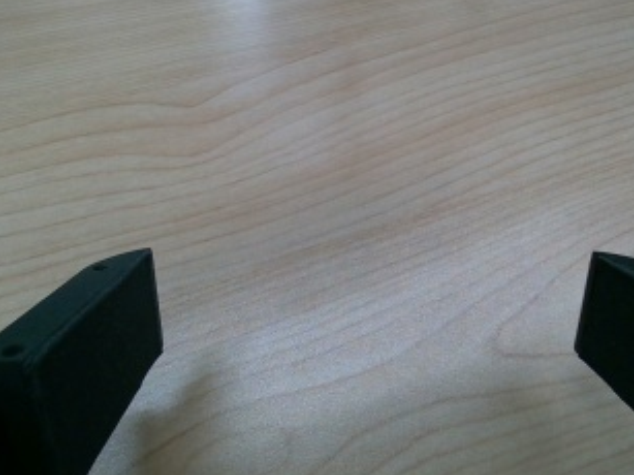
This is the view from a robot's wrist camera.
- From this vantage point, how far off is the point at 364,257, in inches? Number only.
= 5.0
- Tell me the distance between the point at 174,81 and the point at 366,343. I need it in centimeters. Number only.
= 12.5
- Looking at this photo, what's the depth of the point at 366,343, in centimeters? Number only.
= 11.3
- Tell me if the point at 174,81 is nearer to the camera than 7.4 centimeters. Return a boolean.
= False
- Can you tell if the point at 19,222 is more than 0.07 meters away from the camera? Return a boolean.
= True
